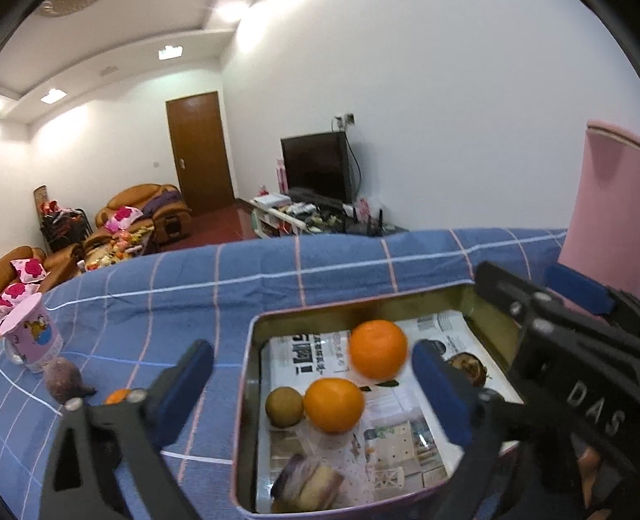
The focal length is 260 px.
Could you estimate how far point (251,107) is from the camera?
2.64 meters
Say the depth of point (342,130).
1.47 meters
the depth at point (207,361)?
0.10 meters
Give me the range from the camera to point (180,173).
3.50 meters
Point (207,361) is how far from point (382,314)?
0.16 meters
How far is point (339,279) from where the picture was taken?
0.25 meters
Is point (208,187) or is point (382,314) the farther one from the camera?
Point (208,187)
